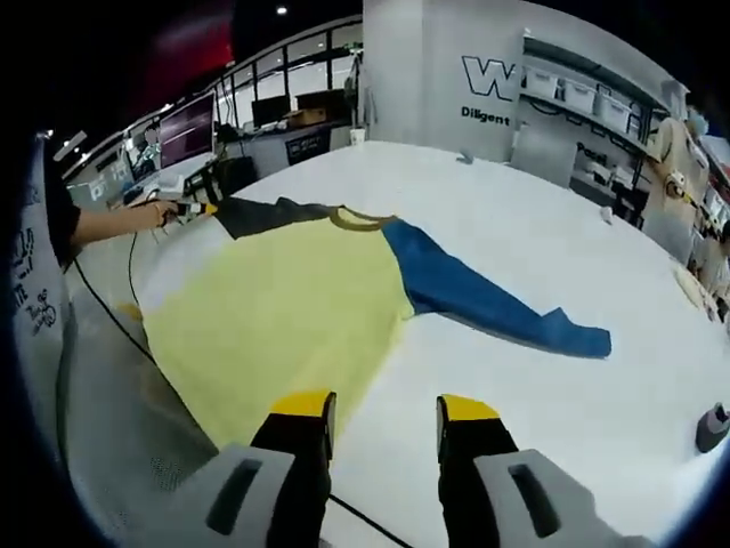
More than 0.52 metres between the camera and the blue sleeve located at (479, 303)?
No.

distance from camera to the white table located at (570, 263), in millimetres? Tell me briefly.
The distance between the lens and the white table located at (570, 263) is 373 millimetres.

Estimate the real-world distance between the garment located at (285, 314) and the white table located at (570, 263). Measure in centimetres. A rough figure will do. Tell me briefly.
From the garment located at (285, 314) to the white table located at (570, 263) it is 52 centimetres.

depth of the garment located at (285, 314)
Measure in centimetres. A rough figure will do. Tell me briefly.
The garment located at (285, 314) lies at roughly 29 centimetres from the camera.

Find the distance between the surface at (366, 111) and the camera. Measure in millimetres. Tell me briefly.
The surface at (366, 111) has a depth from the camera of 2130 millimetres.

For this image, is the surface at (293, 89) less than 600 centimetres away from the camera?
Yes.

